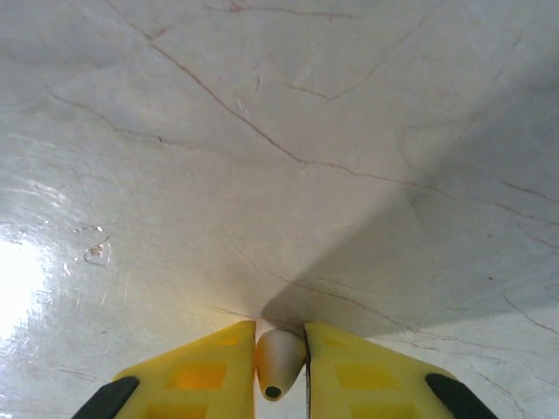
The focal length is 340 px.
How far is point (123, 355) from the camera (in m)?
0.11
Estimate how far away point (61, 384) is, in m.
0.13
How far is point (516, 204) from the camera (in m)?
0.06
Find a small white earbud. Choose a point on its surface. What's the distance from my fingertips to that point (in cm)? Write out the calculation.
Where the fingertips would meet: at (280, 340), depth: about 9.3 cm
Small white earbud: at (279, 357), depth: about 8.4 cm
Forward = object depth - fingertip depth = 8.4 - 9.3 = -0.9 cm
Right of the fingertips: about 0.0 cm
Down from the fingertips: about 0.1 cm
Total distance = sqrt(forward^2 + right^2 + down^2) = sqrt((-0.9)^2 + 0.0^2 + 0.1^2) = 0.9 cm
